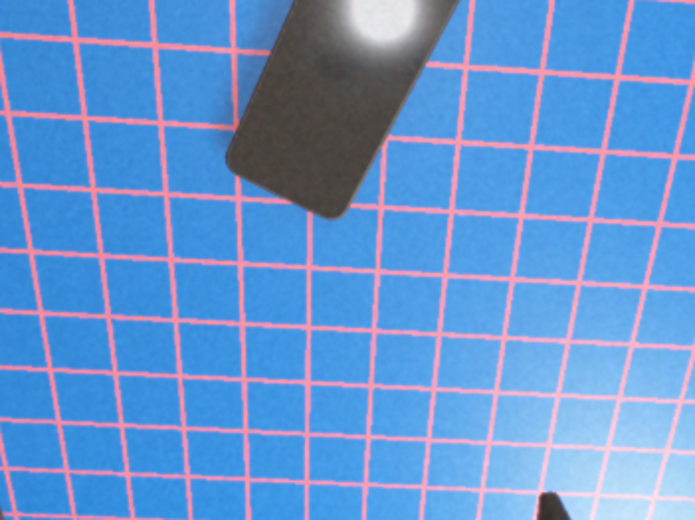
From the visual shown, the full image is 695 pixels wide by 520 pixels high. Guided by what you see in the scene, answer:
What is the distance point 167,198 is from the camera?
1.171 ft

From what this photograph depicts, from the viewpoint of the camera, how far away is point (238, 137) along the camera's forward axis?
33.2 centimetres

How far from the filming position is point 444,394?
0.395 m

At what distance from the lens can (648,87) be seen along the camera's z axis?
0.312m

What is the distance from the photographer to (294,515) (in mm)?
441

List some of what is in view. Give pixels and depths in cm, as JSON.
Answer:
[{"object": "phone", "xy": [345, 62], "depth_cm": 31.2}]

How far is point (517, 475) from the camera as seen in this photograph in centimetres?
41.6

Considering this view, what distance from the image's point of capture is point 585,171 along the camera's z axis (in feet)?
1.089

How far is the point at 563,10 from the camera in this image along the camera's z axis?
0.301m
